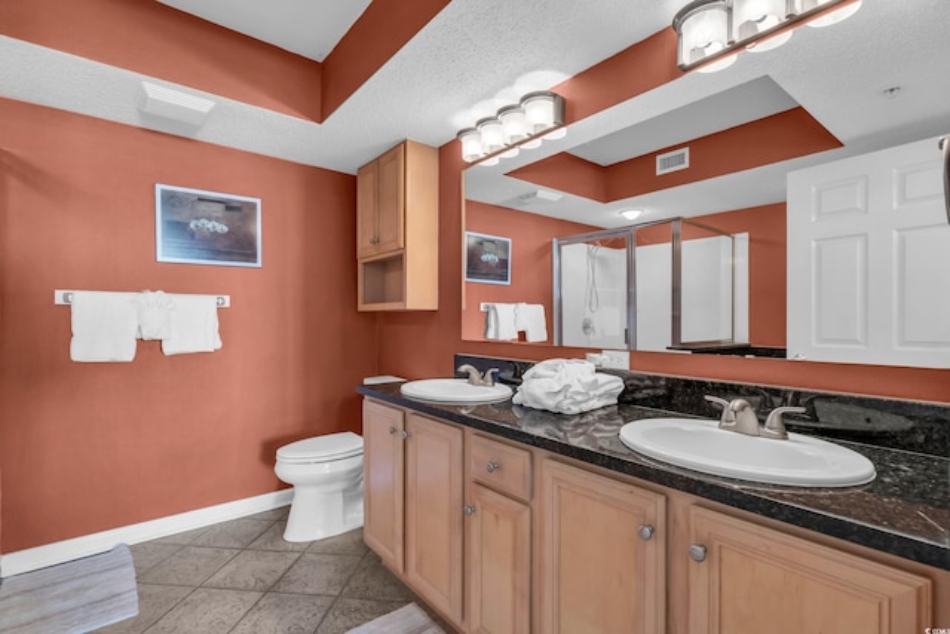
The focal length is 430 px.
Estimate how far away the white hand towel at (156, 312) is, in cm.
230.1
